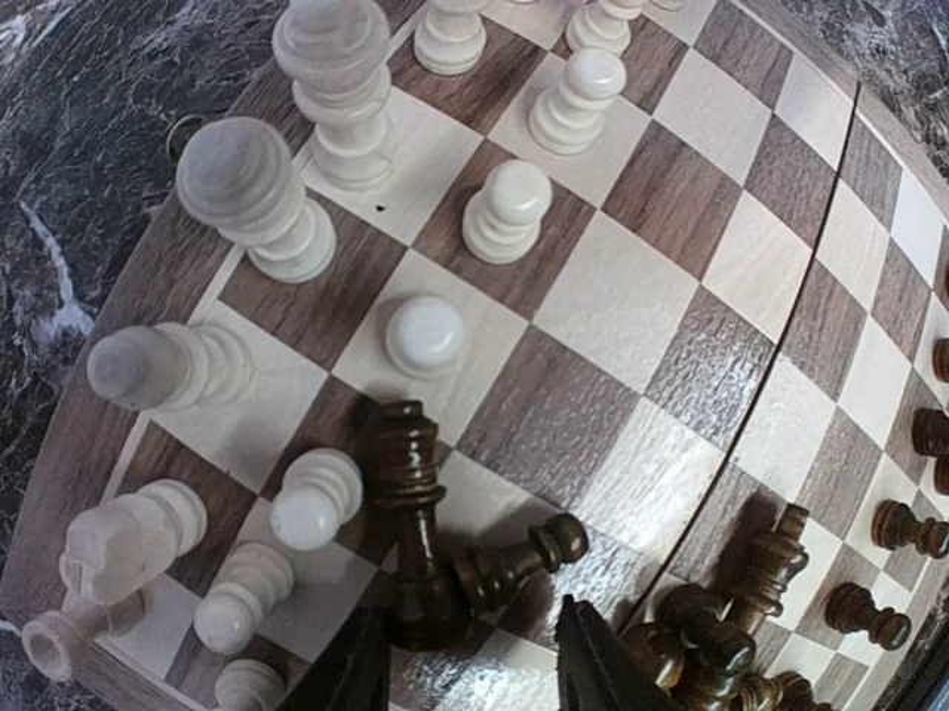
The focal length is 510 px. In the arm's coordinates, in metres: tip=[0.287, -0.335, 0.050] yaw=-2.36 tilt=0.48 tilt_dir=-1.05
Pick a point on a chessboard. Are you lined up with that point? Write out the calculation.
Chessboard: at (703, 354)
Spot straight below the gripper: (474, 627)
Error right in the image ≈ 0.056 m
Error up in the image ≈ 0.054 m
Image right, in the arm's axes = (cos(yaw), sin(yaw)) = (cos(-2.36), sin(-2.36)) = (-0.710, -0.704)
Image up, in the arm's axes = (-sin(yaw), cos(yaw)) = (0.704, -0.710)
Move = error right * image right + error up * image up = 0.056 * (-0.710, -0.704) + 0.054 * (0.704, -0.710) = (-0.002, -0.078) m
New position = tip + move = (0.287, -0.335) + (-0.002, -0.078) = (0.285, -0.413) m
Length of the move = sqrt((-0.002)^2 + (-0.078)^2) = 0.078 m
Lined up (within 0.02 m)? 0.078 >= 0.02, so no
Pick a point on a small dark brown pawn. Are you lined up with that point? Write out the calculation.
Small dark brown pawn: at (851, 611)
Spot straight below the gripper: (474, 627)
Error right in the image ≈ 0.113 m
Error up in the image ≈ -0.022 m (measured parallel to the ground, though from here the point appears above the landing spot)
Image right, in the arm's axes = (cos(yaw), sin(yaw)) = (cos(-2.36), sin(-2.36)) = (-0.710, -0.704)
Image up, in the arm's axes = (-sin(yaw), cos(yaw)) = (0.704, -0.710)
Move = error right * image right + error up * image up = 0.113 * (-0.710, -0.704) + (-0.022) * (0.704, -0.710) = (-0.096, -0.064) m
New position = tip + move = (0.287, -0.335) + (-0.096, -0.064) = (0.191, -0.399) m
Length of the move = sqrt((-0.096)^2 + (-0.064)^2) = 0.115 m
Lined up (within 0.02 m)? 0.115 >= 0.02, so no
